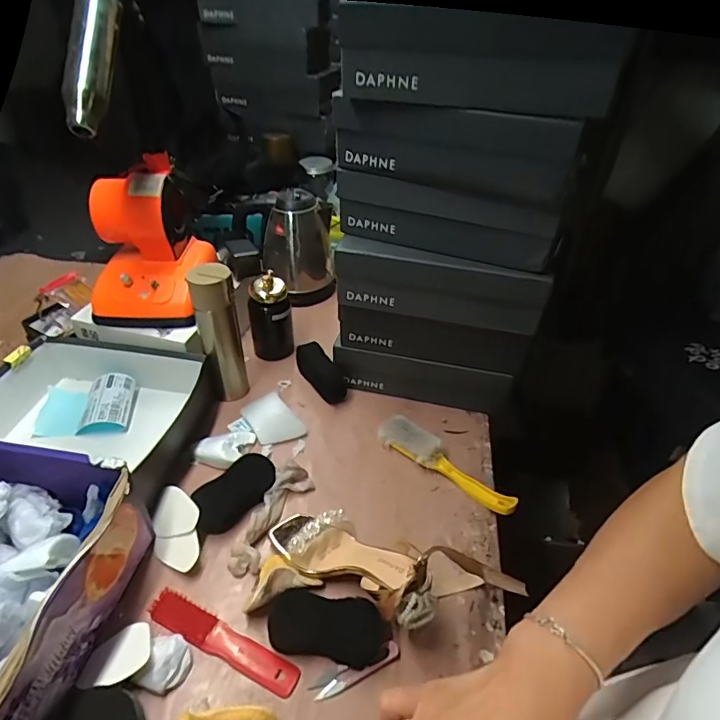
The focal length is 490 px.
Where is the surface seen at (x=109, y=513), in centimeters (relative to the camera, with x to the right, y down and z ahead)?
(-26.9, 16.5, 52.8)

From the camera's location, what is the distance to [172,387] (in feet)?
2.769

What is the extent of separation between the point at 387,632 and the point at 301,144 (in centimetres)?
109.4

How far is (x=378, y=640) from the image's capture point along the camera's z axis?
0.557 m

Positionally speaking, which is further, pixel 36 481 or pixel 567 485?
pixel 567 485

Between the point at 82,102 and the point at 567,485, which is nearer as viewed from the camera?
the point at 82,102

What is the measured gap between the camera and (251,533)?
2.089 ft

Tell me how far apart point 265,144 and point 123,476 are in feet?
3.021

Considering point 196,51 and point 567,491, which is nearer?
point 196,51

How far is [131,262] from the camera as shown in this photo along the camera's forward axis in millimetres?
820

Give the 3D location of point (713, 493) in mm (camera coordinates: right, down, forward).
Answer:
(221, 83, 308)

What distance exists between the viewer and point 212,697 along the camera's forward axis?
0.518m

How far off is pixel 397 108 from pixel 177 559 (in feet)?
1.972

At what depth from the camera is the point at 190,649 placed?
21.48 inches

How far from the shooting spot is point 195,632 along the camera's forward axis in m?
0.570

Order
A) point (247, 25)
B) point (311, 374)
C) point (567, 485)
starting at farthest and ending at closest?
1. point (567, 485)
2. point (247, 25)
3. point (311, 374)

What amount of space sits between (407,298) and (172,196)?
41.8 centimetres

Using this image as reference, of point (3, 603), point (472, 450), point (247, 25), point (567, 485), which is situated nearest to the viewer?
point (3, 603)

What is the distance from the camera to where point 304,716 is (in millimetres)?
508

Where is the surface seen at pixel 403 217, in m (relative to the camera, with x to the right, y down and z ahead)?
(0.059, -0.192, 0.663)

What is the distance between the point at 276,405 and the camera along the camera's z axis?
776mm

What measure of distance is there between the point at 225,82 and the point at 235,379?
0.791 m

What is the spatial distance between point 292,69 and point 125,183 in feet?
1.782
